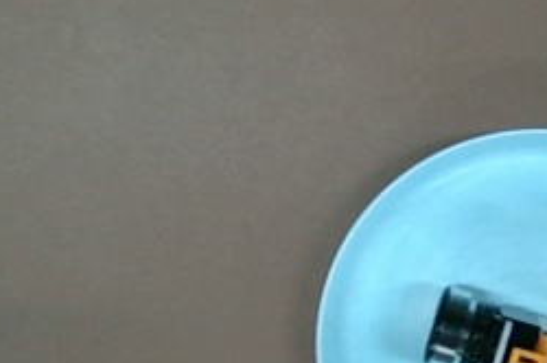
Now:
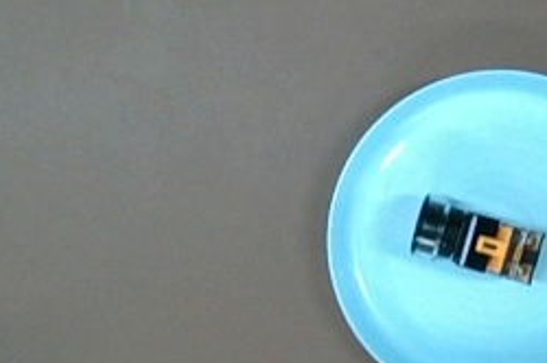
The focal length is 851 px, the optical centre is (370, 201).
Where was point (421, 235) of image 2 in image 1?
[438, 341]
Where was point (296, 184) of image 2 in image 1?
[279, 266]
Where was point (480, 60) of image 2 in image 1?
[516, 111]
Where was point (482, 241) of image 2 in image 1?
[517, 355]
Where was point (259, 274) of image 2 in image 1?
out of view
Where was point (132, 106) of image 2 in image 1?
[73, 162]
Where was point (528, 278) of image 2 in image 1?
out of view
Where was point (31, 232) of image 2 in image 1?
out of view
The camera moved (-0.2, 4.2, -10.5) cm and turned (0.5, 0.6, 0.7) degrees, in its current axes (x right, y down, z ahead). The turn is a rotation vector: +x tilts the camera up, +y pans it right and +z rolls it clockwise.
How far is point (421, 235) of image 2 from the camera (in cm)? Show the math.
Match in image 1: (438, 341)
Lens distortion: small
With the camera's turn undone = (438, 341) rotated by (-0.5, -0.6, -0.7) degrees = (431, 348)
Parallax in y = 348 − 235 = 113 px
Pixels from centre = 348 − 201 = 147 px
Depth = (focal length × move down − pixels from centre × move ahead) ÷ parallax = (851 × 4.2 − 147 × (-10.5)) ÷ 113 = (3574.2 − (-1543.5)) ÷ 113 = 5117.7 ÷ 113 = 45.3 cm
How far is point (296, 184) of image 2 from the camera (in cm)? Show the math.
Match in image 1: (279, 266)
Lens distortion: small
With the camera's turn undone = (279, 266) rotated by (-0.5, -0.6, -0.7) degrees = (271, 275)
Parallax in y = 275 − 184 = 91 px
Pixels from centre = 275 − 201 = 74 px
Depth = (focal length × move down − pixels from centre × move ahead) ÷ parallax = (851 × 4.2 − 74 × (-10.5)) ÷ 91 = (3574.2 − (-777)) ÷ 91 = 4351.2 ÷ 91 = 47.8 cm
